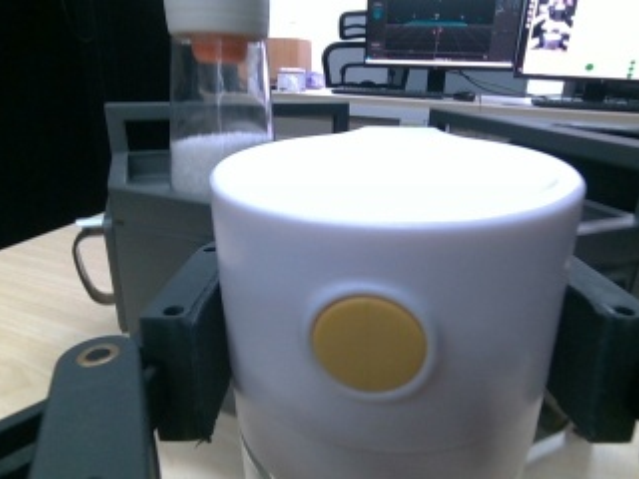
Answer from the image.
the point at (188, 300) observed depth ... 0.08 m.
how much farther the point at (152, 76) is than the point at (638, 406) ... 1.44 m.
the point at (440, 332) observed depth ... 0.06 m.
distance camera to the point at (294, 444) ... 0.07 m.
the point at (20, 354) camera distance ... 0.30 m.
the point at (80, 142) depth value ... 1.55 m.
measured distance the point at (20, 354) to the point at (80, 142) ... 1.46 m.
